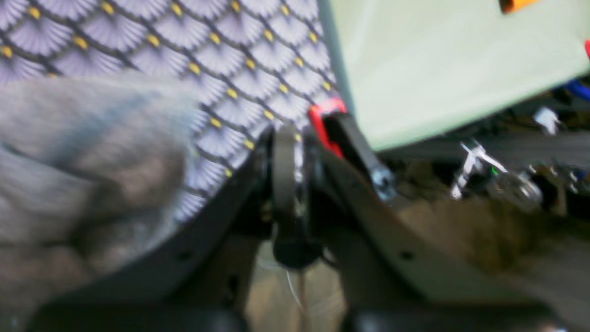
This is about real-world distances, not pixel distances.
point-to-point distance point (20,195)–point (299,78) - 178mm
farther from lens, point (211,173) or point (427,206) - point (427,206)
closer to viewer point (20,195) vs point (61,47) - point (20,195)
